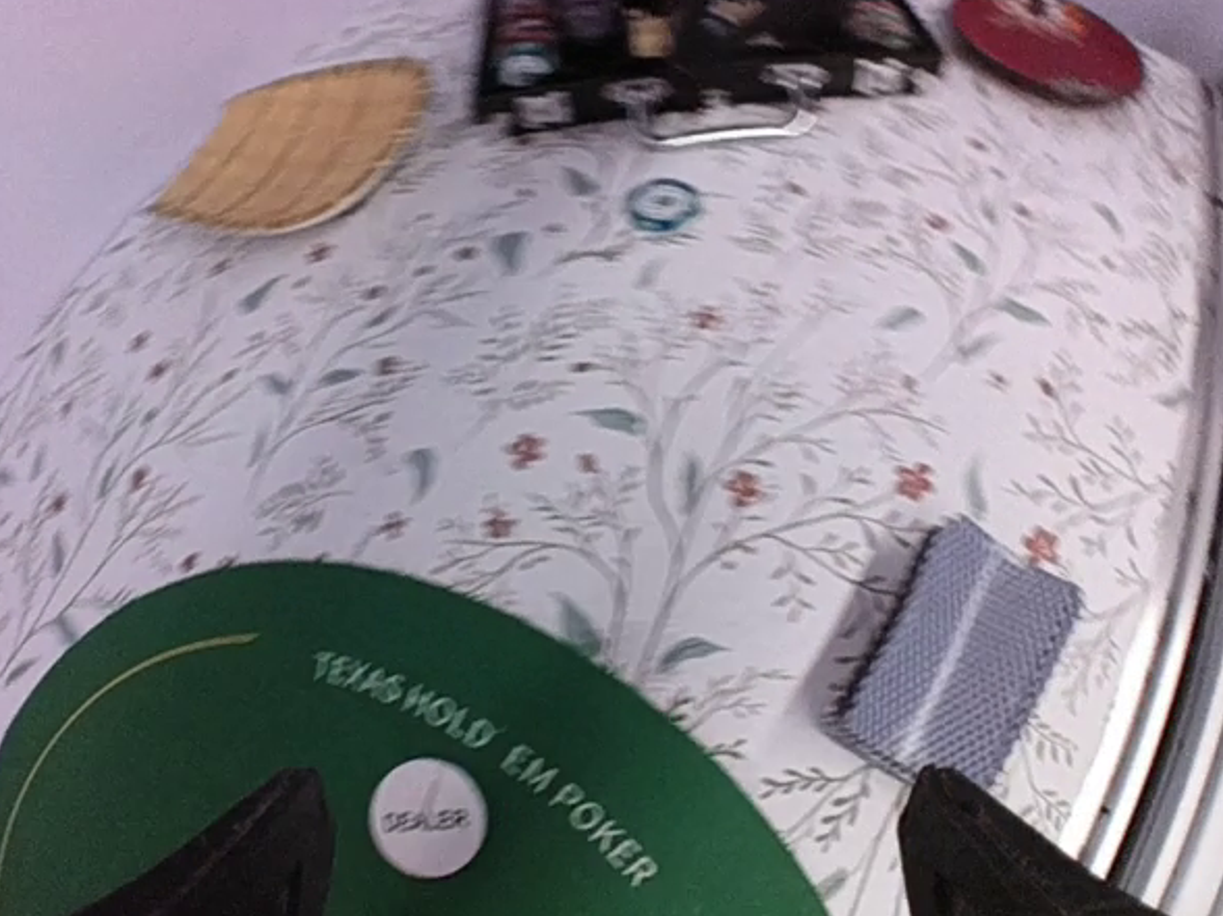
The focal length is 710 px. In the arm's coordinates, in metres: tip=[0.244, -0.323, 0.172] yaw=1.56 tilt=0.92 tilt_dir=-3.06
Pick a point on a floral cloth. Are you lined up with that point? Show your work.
Floral cloth: pixel (659, 403)
Spot straight below the gripper: (672, 799)
Error right in the image ≈ -0.002 m
Error up in the image ≈ 0.166 m
Image right, in the arm's axes = (cos(yaw), sin(yaw)) = (cos(1.56), sin(1.56)) = (0.011, 1.000)
Image up, in the arm's axes = (-sin(yaw), cos(yaw)) = (-1.000, 0.011)
Move = error right · image right + error up · image up = -0.002 · (0.011, 1.000) + 0.166 · (-1.000, 0.011) = (-0.166, 0.000) m
Goal = tip + move = (0.244, -0.323) + (-0.166, 0.000) = (0.078, -0.323) m
Distance to move = √((-0.166)² + 0.000²) = 0.166 m
Lined up (within 0.02 m)? 0.166 ≥ 0.02, so no
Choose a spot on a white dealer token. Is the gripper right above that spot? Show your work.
White dealer token: pixel (428, 809)
Spot straight below the gripper: (672, 799)
Error right in the image ≈ -0.093 m
Error up in the image ≈ -0.007 m
Image right, in the arm's axes = (cos(yaw), sin(yaw)) = (cos(1.56), sin(1.56)) = (0.011, 1.000)
Image up, in the arm's axes = (-sin(yaw), cos(yaw)) = (-1.000, 0.011)
Move = error right · image right + error up · image up = -0.093 · (0.011, 1.000) + (-0.007) · (-1.000, 0.011) = (0.006, -0.093) m
Goal = tip + move = (0.244, -0.323) + (0.006, -0.093) = (0.250, -0.416) m
Distance to move = √(0.006² + (-0.093)²) = 0.093 m
Lined up (within 0.02 m)? 0.093 ≥ 0.02, so no
